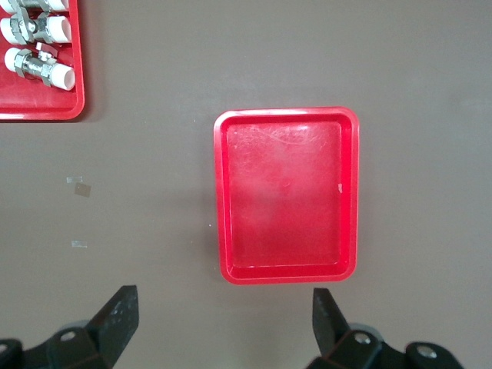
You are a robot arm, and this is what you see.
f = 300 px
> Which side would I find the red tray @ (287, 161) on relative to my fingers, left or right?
Right
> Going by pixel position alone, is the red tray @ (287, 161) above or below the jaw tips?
Above
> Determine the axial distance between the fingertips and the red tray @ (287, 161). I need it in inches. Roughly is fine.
17in
